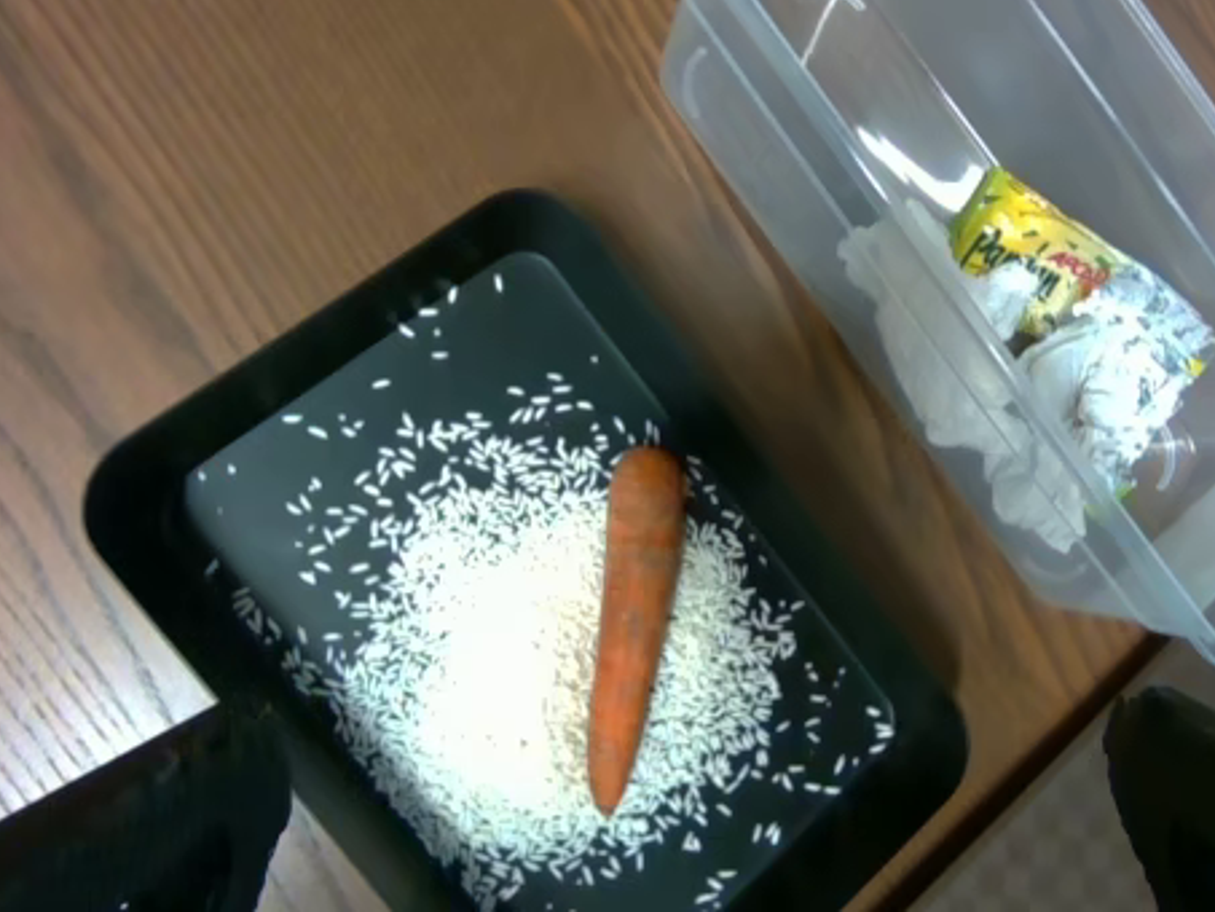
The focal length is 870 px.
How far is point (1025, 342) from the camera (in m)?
0.361
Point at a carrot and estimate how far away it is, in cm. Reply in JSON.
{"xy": [647, 486], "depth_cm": 31.4}
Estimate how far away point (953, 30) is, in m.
0.364
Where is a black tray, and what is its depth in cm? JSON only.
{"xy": [183, 519], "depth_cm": 30.0}
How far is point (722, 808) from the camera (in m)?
0.332
